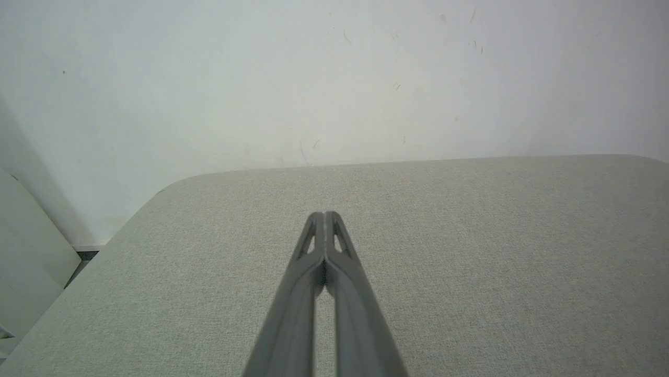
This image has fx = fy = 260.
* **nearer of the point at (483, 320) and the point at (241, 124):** The point at (483, 320).
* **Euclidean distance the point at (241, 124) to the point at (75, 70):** 37 cm.
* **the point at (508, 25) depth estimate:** 52 cm.
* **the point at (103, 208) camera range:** 74 cm.
